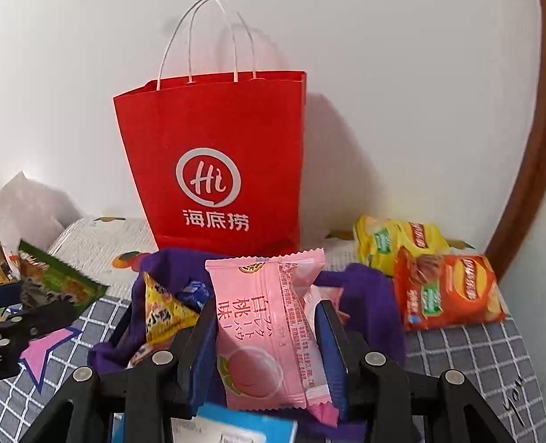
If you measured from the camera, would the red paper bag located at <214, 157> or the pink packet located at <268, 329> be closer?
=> pink packet
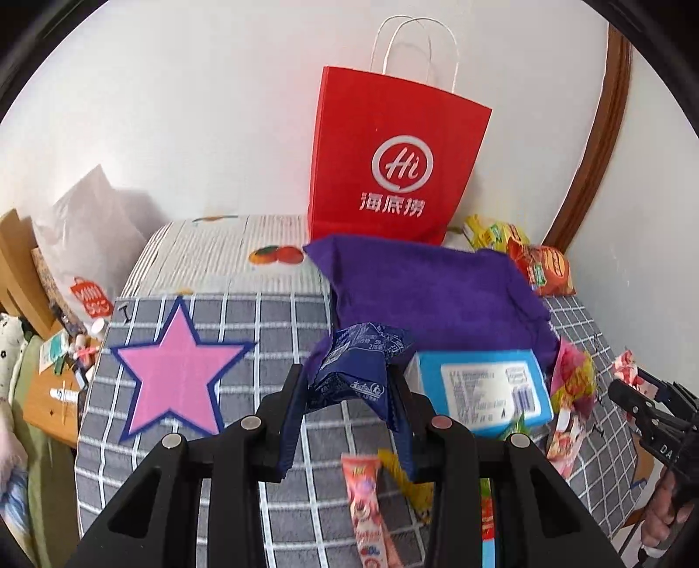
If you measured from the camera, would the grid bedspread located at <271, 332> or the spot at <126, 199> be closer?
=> grid bedspread located at <271, 332>
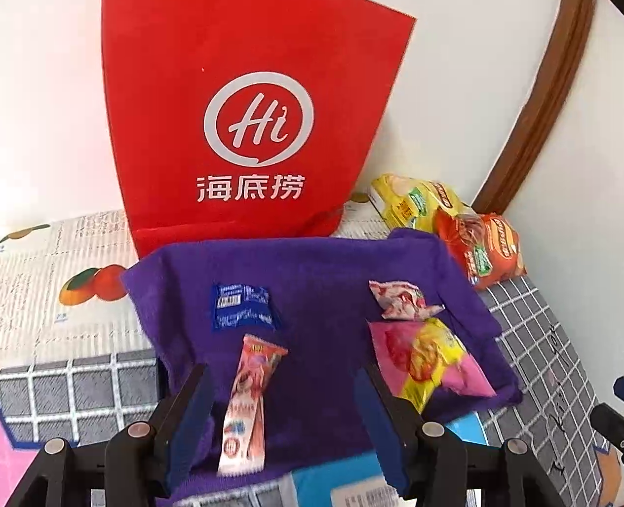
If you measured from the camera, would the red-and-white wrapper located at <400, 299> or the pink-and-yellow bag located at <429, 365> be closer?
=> pink-and-yellow bag
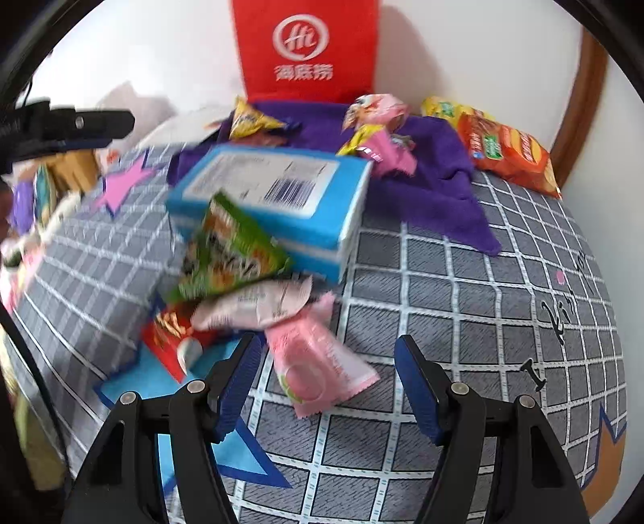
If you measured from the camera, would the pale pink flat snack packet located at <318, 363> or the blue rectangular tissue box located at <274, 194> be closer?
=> pale pink flat snack packet
